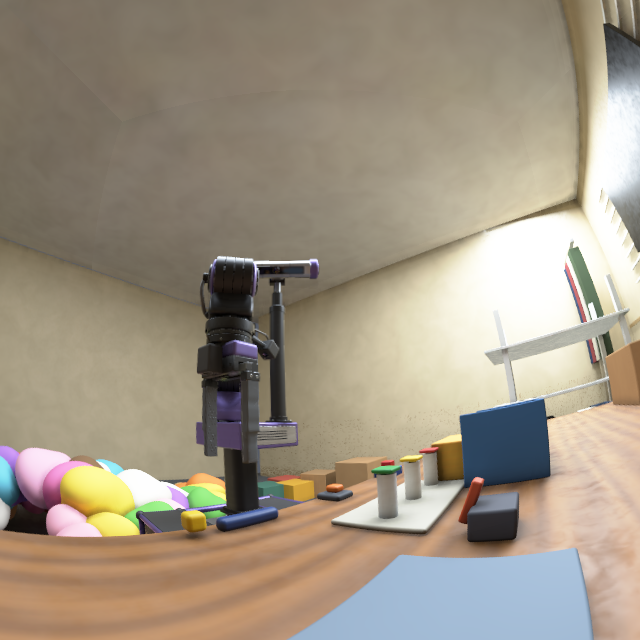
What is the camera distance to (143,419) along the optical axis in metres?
3.619

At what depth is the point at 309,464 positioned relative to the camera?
13.280ft

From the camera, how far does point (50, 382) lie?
103.78 inches

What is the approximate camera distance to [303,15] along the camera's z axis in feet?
3.562

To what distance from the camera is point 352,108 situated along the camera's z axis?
1804mm

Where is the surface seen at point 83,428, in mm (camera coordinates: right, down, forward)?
(-3174, 1456, 2846)

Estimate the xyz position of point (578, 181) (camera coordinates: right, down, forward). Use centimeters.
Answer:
(297.0, -159.2, 216.5)

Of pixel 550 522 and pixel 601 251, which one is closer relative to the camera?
pixel 550 522

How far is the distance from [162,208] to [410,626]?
3.342 metres

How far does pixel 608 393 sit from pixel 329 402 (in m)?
3.548

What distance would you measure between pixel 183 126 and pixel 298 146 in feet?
3.179

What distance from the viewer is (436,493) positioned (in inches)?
14.93

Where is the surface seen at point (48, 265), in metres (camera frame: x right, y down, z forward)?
(-3.895, -0.782, 2.877)

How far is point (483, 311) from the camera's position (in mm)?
3061

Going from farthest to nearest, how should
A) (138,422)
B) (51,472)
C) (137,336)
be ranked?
(137,336) > (138,422) > (51,472)

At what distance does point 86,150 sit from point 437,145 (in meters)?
3.121

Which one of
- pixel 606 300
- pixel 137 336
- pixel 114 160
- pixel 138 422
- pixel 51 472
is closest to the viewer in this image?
pixel 51 472

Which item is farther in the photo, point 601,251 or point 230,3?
point 601,251

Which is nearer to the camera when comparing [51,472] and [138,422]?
[51,472]

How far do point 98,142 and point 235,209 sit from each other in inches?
62.02

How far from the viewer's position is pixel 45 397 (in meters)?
2.523

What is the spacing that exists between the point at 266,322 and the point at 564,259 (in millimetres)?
4889

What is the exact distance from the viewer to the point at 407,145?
7.004 ft
